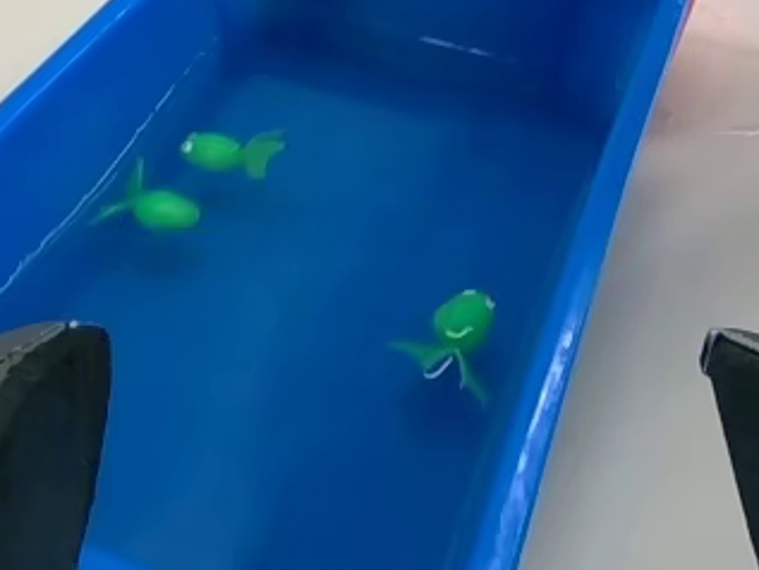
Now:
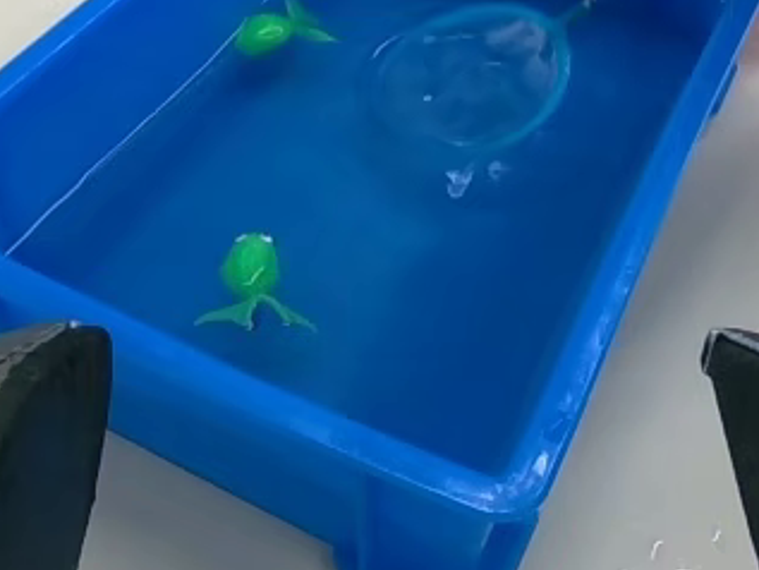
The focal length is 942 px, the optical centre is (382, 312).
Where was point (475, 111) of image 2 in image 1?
[377, 214]
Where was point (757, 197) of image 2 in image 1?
[669, 278]
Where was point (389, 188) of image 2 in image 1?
[294, 305]
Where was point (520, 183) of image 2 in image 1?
[430, 288]
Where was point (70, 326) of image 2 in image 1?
on the gripper
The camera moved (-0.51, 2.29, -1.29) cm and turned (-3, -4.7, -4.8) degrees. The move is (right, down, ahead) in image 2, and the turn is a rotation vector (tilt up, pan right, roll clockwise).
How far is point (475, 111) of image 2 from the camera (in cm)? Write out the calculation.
In image 1: (377, 214)
Lens distortion: small
Corrected for the turn = (377, 214) rotated by (3, 4.7, 4.8) degrees = (465, 167)
Shift in y = 167 − 111 = 56 px
Pixels from centre = 167 − 312 = -145 px
Depth = (focal length × move down − pixels from centre × move ahead) ÷ shift = (942 × 2.29 − (-145) × (-1.29)) ÷ 56 = (2157.18 − 187.05) ÷ 56 = 1970.13 ÷ 56 = 35.2 cm
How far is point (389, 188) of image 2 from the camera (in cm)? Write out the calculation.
In image 1: (294, 305)
Lens distortion: small
Corrected for the turn = (294, 305) rotated by (3, 4.7, 4.8) degrees = (374, 252)
Shift in y = 252 − 188 = 64 px
Pixels from centre = 252 − 312 = -60 px
Depth = (focal length × move down − pixels from centre × move ahead) ÷ shift = (942 × 2.29 − (-60) × (-1.29)) ÷ 64 = (2157.18 − 77.4) ÷ 64 = 2079.78 ÷ 64 = 32.5 cm
